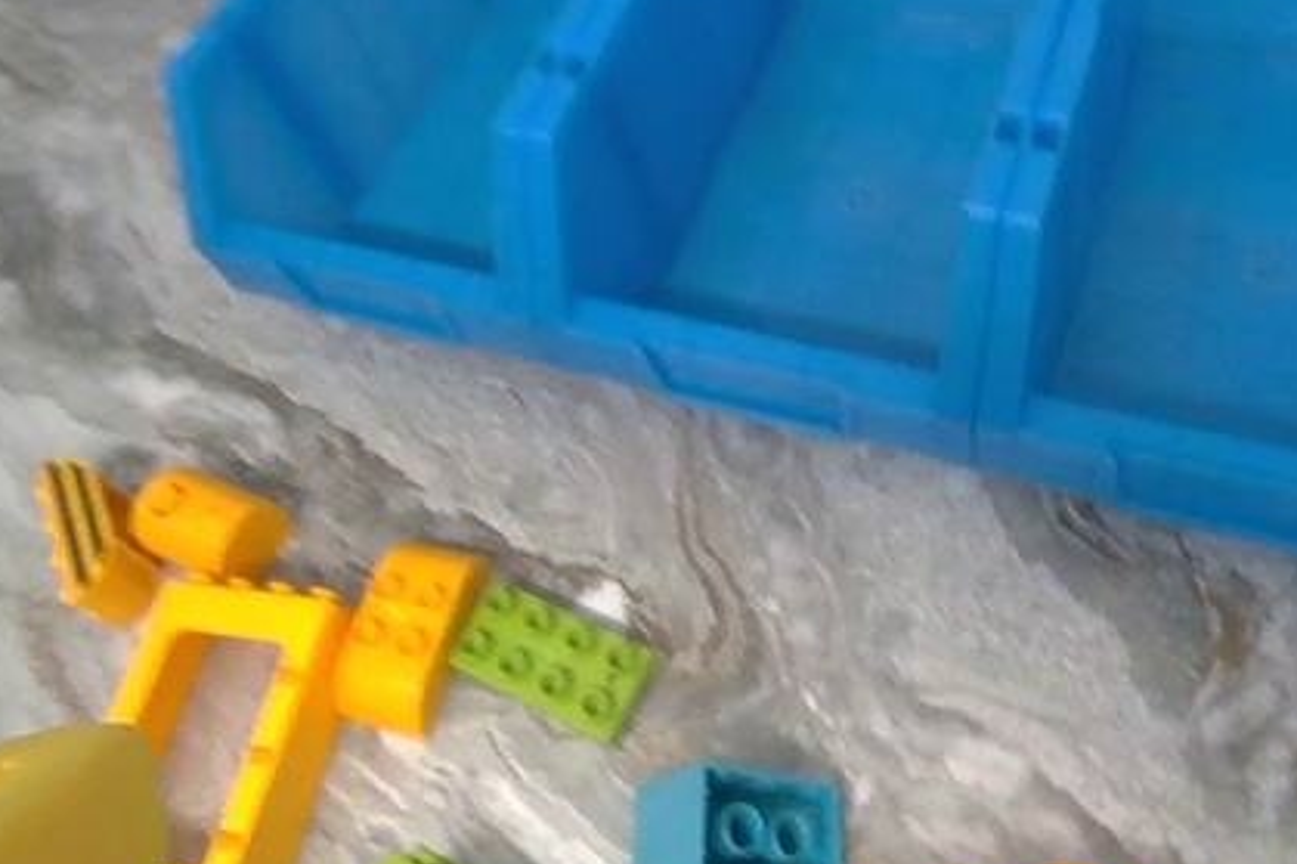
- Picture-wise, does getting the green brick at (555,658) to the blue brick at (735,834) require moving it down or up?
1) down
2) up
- 1
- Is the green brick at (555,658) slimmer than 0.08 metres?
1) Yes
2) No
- 1
